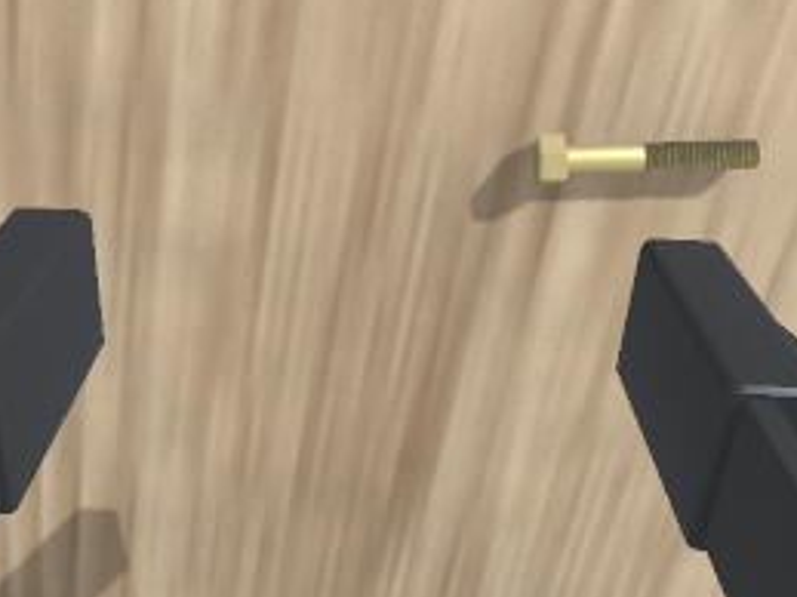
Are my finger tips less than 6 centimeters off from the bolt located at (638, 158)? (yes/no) no
